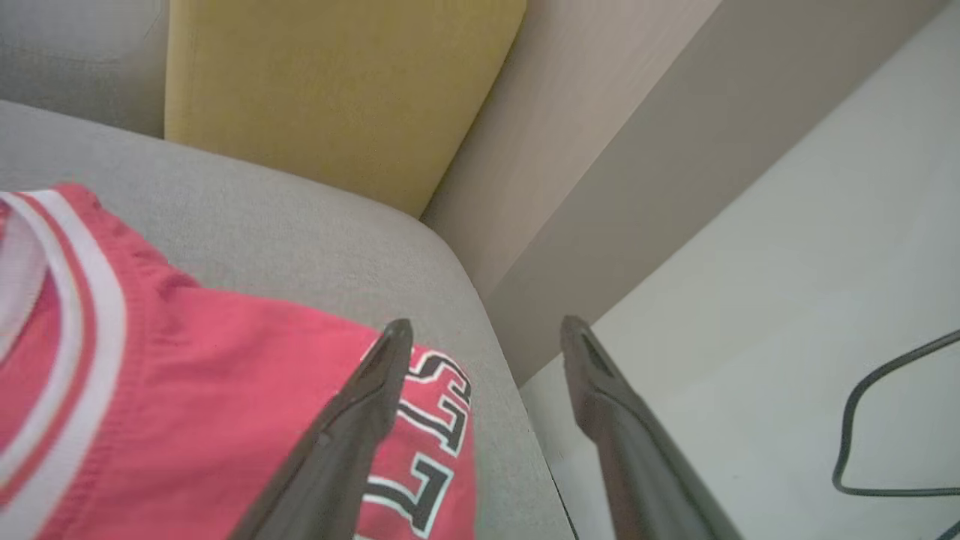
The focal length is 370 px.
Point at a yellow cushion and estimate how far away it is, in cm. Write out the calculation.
Location: (328, 88)
Opposite edges: (166, 108), (478, 108)
Size in pixels = 478 − 166 = 312 px
Actual size ≈ 33.0 cm
Distance = focal length × actual size / size in pixels = 370 × 33.0 / 312 = 39.1 cm
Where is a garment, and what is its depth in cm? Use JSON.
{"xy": [171, 377], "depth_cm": 10.9}
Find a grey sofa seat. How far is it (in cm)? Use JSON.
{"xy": [268, 233], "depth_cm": 26.3}
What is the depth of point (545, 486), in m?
0.245
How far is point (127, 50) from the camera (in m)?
0.378
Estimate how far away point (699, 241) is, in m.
0.485
